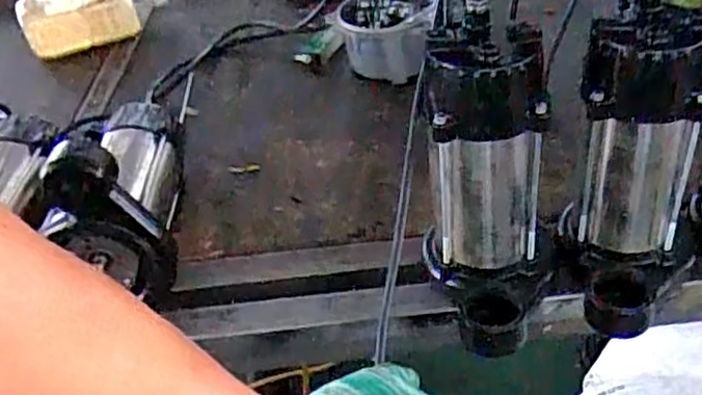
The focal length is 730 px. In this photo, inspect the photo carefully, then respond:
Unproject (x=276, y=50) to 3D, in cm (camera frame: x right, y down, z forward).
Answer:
(-10.9, -22.0, 109.6)

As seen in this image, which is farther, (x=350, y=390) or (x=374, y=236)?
(x=374, y=236)

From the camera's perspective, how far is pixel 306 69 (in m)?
1.068

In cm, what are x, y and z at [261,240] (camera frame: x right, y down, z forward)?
(-9.0, 4.4, 74.7)

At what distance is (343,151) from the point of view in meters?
0.874

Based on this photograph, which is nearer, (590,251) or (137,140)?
(590,251)

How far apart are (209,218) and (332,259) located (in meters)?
0.151

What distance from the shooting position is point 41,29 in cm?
108.0

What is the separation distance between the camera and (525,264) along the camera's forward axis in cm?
62.4

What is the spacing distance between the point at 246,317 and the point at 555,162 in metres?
0.351

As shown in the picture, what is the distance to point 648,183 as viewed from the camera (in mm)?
573

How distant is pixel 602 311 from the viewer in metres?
0.609

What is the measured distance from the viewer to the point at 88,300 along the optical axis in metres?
0.348

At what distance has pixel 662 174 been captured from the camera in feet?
1.852

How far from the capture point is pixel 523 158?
1.778 feet

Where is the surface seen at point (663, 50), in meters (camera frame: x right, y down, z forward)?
(0.226, -0.107, 0.509)

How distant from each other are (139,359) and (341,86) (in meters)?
0.710

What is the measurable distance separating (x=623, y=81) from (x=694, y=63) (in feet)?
0.165

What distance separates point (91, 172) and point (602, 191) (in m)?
0.421

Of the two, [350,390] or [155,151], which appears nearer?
[350,390]

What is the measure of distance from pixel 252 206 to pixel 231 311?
0.155 metres

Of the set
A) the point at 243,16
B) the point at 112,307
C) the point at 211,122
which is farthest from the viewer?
the point at 243,16

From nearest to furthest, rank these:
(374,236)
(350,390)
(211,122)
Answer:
(350,390), (374,236), (211,122)
